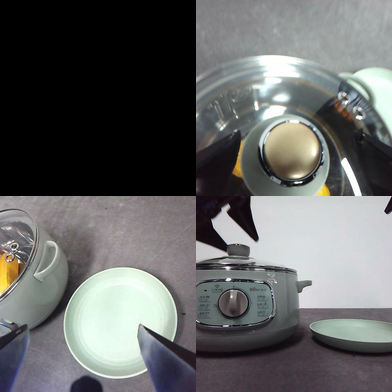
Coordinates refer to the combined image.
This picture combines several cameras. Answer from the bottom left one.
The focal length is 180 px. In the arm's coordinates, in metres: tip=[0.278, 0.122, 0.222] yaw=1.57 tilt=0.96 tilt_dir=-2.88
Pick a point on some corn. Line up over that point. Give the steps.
Corn: at (7, 270)
Where the gripper would land: (125, 370)
Gap right in the picture ≈ -0.206 m
Gap up in the picture ≈ 0.187 m
Picture right, in the arm's axes = (cos(yaw), sin(yaw)) = (cos(1.57), sin(1.57)) = (0.001, 1.000)
Picture up, in the arm's axes = (-sin(yaw), cos(yaw)) = (-1.000, 0.001)
Move = gap right · picture right + gap up · picture up = -0.206 · (0.001, 1.000) + 0.187 · (-1.000, 0.001) = (-0.187, -0.206) m
Goal = tip + move = (0.278, 0.122) + (-0.187, -0.206) = (0.091, -0.084) m
Distance to move = √((-0.187)² + (-0.206)²) = 0.278 m
Lined up before the move (within 0.02 m)? 0.278 ≥ 0.02, so no
